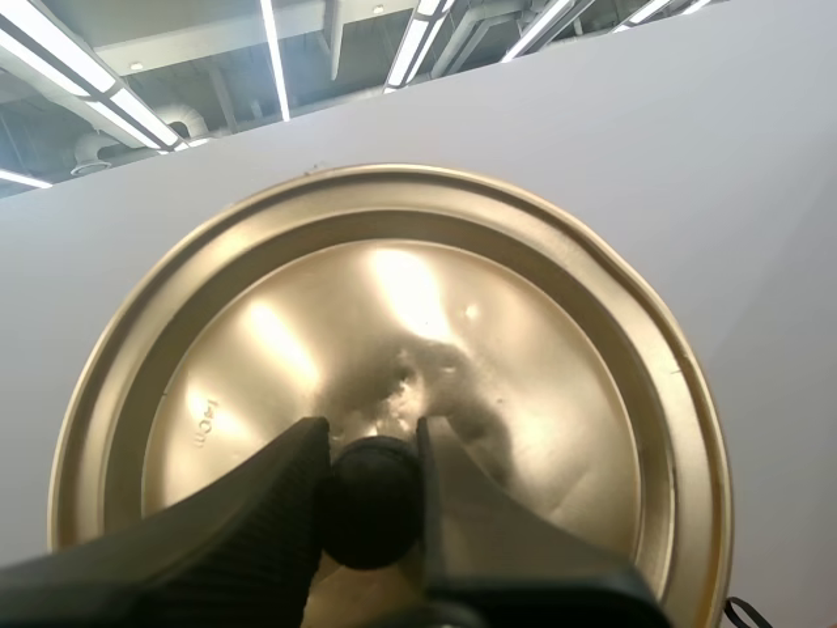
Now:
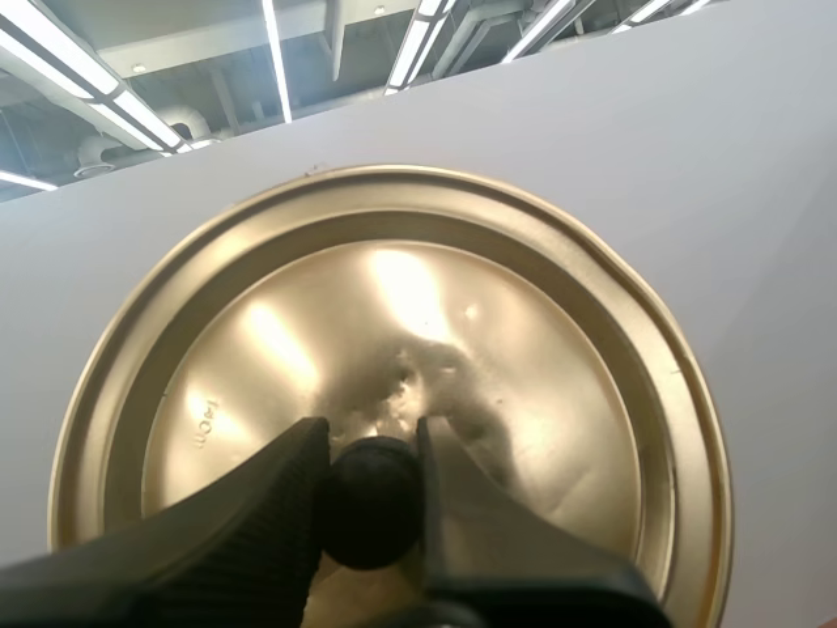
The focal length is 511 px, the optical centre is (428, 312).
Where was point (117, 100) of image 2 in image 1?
[113, 97]
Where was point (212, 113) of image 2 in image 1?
[210, 111]
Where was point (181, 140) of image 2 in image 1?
[178, 139]
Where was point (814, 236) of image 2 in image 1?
[813, 236]
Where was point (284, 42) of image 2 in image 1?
[282, 41]
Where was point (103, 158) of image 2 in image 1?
[100, 157]
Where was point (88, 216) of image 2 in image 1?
[84, 214]
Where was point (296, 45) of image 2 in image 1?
[294, 43]
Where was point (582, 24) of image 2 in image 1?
[581, 24]
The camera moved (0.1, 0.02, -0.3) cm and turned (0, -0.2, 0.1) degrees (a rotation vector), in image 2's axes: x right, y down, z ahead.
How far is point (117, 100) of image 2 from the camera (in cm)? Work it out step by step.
Match in image 1: (113, 97)
Lens distortion: small
Corrected for the turn = (113, 97) rotated by (0, 0.2, -0.1) degrees = (115, 98)
Disparity in x = 115 - 117 = -2 px, too small to triangulate
Depth ≈ 212.5 cm
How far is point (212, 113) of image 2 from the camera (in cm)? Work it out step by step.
Match in image 1: (210, 111)
Lens distortion: small
Corrected for the turn = (210, 111) rotated by (0, 0.2, -0.1) degrees = (212, 112)
Disparity in y = 112 - 113 = -1 px, too small to triangulate
Depth ≈ 266.7 cm
